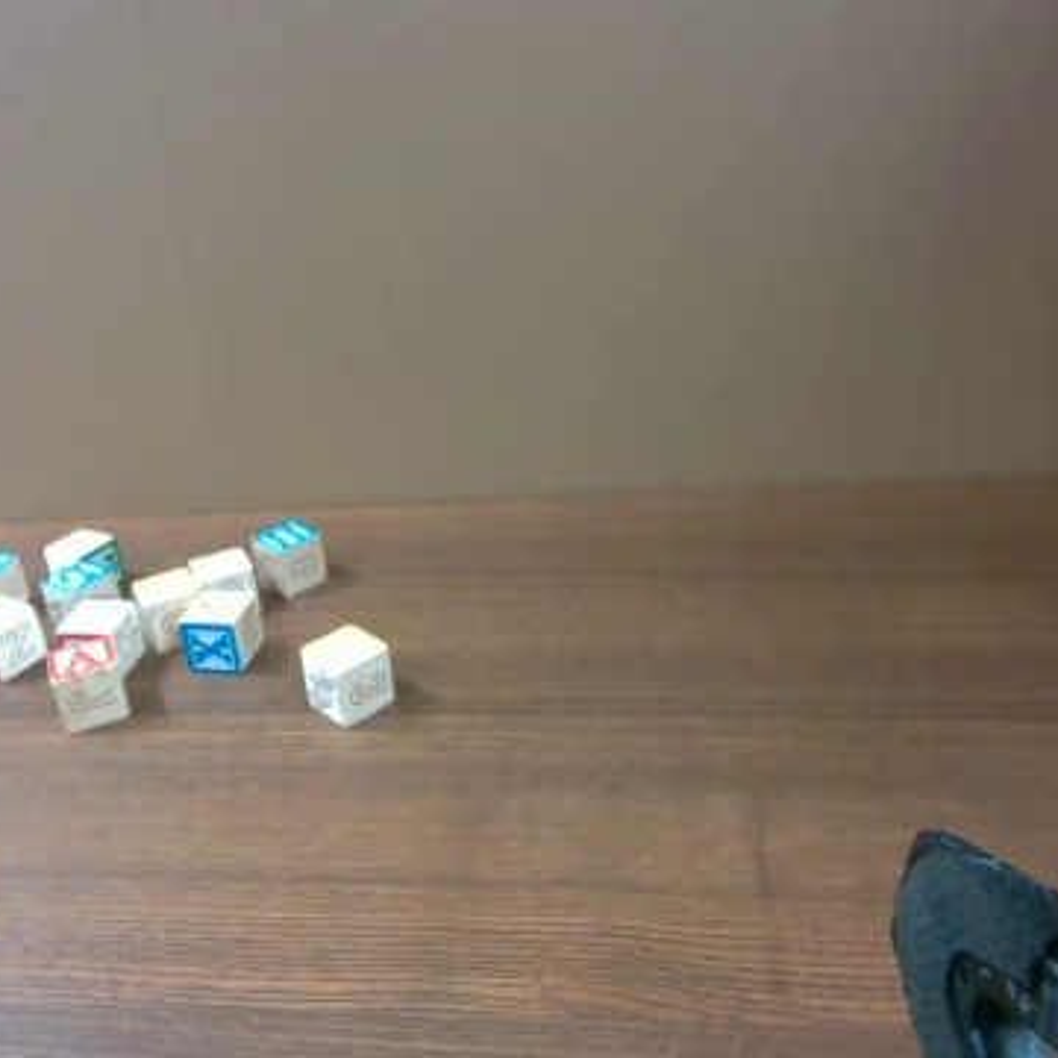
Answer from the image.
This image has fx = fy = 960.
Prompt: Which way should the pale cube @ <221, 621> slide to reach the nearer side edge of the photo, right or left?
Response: left

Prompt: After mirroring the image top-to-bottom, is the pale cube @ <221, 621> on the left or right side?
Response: left

